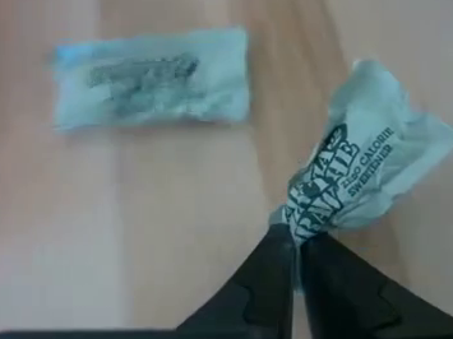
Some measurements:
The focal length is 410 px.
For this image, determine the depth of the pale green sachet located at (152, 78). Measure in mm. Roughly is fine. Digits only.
133
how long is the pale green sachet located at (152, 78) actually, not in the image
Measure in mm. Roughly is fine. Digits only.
61
